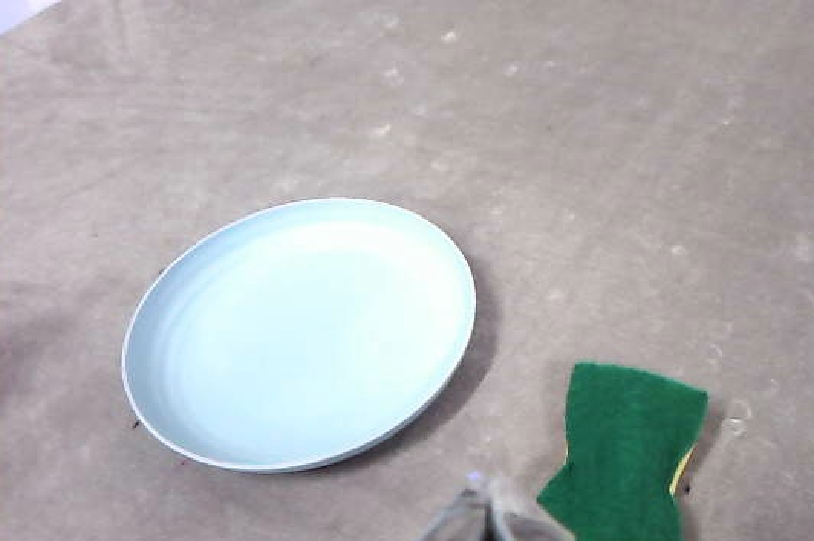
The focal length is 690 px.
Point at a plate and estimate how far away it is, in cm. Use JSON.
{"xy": [300, 330], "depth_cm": 41.4}
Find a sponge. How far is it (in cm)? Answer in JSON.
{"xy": [631, 469], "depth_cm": 30.7}
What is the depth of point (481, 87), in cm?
55.9
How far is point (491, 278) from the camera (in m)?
0.432
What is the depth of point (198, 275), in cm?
43.8
